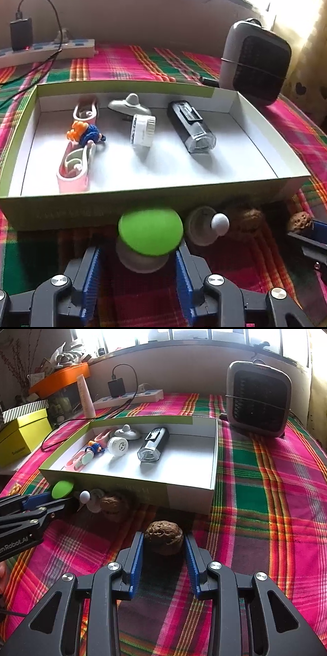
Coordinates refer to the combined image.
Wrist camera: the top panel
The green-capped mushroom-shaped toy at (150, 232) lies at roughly 10 centimetres from the camera.
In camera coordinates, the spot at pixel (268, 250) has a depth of 14 centimetres.
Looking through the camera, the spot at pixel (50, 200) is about 10 centimetres away.
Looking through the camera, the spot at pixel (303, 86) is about 64 centimetres away.
